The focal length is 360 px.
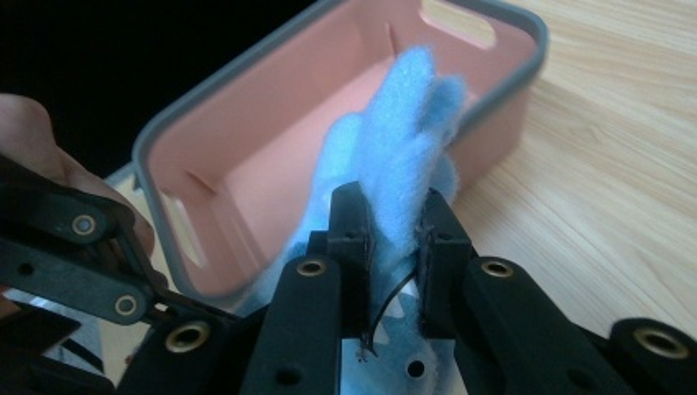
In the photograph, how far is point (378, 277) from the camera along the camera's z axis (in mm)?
84

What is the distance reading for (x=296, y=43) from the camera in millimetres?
312

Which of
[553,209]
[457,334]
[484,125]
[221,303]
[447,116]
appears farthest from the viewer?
[553,209]

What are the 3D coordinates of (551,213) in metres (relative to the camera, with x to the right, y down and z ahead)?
(0.138, 0.010, 0.239)

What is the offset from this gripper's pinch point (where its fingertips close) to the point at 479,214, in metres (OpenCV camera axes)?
(0.085, 0.003, 0.142)

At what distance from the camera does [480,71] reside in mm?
284

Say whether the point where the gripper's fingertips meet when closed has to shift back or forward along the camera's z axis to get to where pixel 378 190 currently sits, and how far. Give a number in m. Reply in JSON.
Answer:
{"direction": "back", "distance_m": 0.023}

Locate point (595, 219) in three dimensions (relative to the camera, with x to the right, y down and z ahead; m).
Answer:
(0.160, 0.014, 0.228)

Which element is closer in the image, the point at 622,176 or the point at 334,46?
the point at 622,176

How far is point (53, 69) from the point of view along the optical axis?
0.529 metres

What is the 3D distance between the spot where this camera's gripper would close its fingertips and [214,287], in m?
0.149

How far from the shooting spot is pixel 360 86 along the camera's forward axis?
35.9cm

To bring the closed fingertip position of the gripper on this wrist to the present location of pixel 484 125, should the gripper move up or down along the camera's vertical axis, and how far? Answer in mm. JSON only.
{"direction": "up", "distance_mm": 53}

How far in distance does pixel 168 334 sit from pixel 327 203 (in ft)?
0.177

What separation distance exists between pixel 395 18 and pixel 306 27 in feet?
0.275

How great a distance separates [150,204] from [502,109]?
9.35 inches

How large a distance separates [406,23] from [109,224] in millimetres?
311

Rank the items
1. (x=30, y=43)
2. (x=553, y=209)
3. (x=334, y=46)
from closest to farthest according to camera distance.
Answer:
(x=553, y=209) < (x=334, y=46) < (x=30, y=43)

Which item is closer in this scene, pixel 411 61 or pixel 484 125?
pixel 411 61

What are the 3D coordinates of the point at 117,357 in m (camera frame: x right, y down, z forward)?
(-0.187, 0.130, 0.288)

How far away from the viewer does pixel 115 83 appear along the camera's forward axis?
580mm

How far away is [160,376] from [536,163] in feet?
0.899

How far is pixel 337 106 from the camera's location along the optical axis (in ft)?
1.164

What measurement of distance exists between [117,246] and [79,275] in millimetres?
10

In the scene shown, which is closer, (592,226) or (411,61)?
(411,61)

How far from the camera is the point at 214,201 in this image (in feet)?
1.098

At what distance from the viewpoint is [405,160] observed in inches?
3.41
